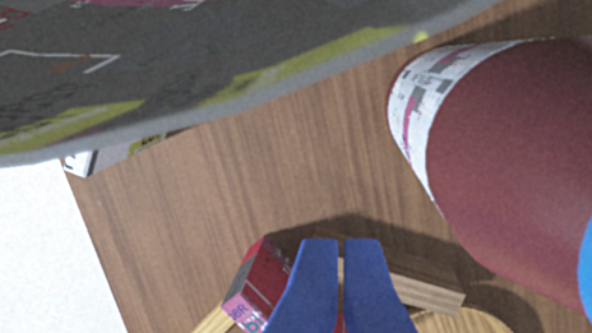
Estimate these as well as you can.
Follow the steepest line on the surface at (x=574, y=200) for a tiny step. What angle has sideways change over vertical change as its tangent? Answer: 19 deg
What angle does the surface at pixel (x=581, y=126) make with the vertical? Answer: 19 deg
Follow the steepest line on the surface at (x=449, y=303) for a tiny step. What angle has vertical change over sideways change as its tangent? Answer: 0 deg
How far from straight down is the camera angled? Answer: 17 deg
